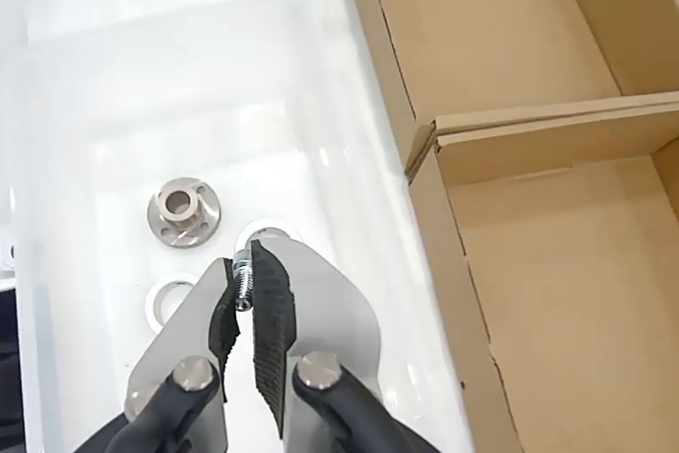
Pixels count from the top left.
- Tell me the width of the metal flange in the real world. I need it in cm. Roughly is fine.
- About 5 centimetres.
